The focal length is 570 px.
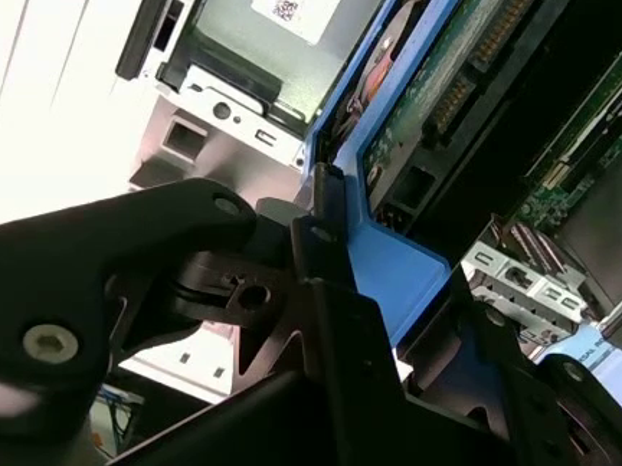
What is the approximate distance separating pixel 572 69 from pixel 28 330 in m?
0.11

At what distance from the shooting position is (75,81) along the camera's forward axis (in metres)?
0.48

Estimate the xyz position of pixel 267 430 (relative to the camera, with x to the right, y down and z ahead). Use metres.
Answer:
(-0.006, 0.026, 0.075)

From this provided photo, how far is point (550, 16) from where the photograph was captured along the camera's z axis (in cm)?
11.3

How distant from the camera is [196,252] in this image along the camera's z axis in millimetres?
104

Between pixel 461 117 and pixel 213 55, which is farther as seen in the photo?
pixel 213 55

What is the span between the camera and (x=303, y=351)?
9.1 cm

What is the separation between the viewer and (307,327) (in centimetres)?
9.2

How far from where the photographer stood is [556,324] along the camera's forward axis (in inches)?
16.05

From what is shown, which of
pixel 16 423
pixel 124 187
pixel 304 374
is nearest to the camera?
pixel 16 423

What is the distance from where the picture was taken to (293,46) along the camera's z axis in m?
0.30

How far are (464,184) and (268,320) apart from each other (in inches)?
2.12

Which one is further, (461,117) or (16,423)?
(461,117)

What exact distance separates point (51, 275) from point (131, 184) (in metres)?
0.41

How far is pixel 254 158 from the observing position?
1.623ft

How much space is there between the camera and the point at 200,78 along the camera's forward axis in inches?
11.80

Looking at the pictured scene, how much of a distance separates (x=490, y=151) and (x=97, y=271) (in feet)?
0.28

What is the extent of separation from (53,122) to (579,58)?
0.47 meters

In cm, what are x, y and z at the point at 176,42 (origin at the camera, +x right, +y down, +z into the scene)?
(-6.8, -9.6, 29.6)

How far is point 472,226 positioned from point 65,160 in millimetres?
457

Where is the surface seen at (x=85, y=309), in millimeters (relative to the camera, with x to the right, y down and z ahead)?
(-29, 10, 75)

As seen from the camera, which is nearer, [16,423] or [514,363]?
[16,423]

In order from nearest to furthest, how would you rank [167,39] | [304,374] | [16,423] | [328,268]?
1. [16,423]
2. [304,374]
3. [328,268]
4. [167,39]
